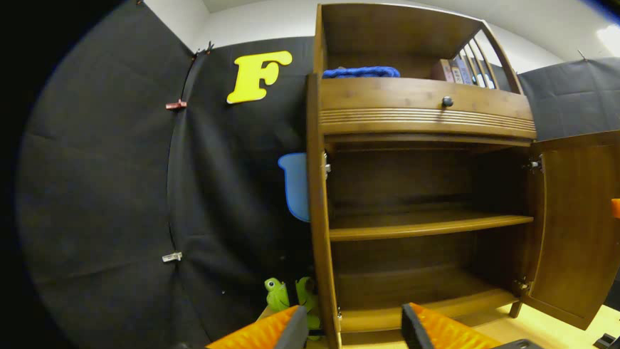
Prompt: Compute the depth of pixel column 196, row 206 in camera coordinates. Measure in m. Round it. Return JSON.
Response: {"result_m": 0.89}

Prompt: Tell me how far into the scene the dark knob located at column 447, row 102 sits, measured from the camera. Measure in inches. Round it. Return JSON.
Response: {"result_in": 16}

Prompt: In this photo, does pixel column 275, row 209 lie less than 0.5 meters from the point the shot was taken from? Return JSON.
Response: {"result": false}

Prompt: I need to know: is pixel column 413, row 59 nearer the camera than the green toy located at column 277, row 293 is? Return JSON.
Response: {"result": false}

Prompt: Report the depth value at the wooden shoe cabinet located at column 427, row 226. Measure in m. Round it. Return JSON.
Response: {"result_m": 0.45}

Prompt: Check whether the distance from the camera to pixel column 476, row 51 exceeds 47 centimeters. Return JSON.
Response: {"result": true}

